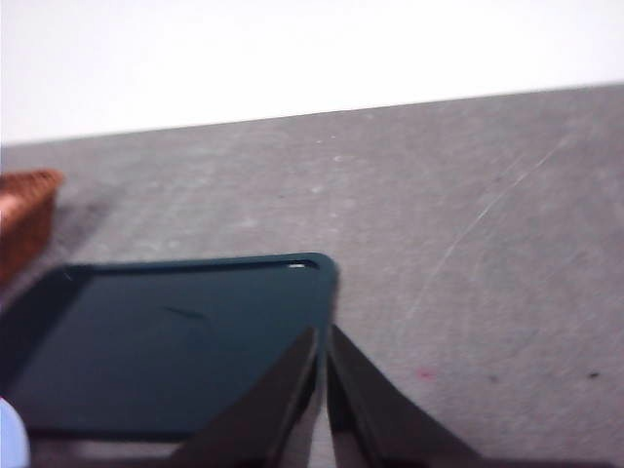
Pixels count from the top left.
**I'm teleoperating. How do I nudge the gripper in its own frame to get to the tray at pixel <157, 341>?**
left by 11.5 centimetres, then down by 11.2 centimetres, then forward by 15.8 centimetres

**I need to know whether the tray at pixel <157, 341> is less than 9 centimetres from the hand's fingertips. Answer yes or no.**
no

